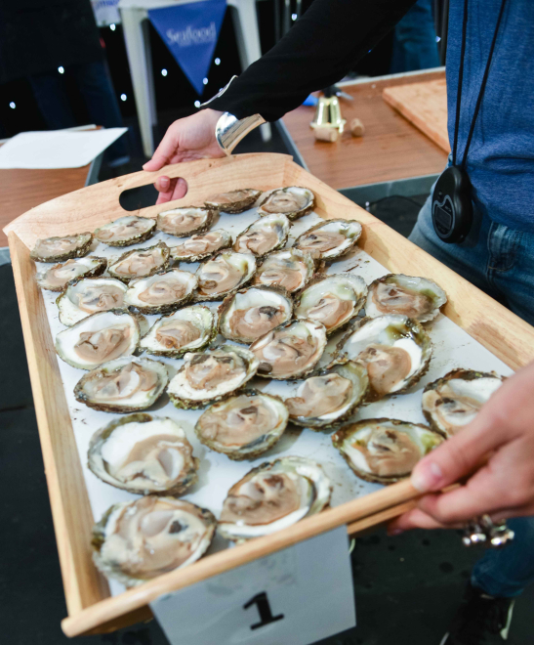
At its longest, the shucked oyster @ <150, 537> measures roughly 8 cm.
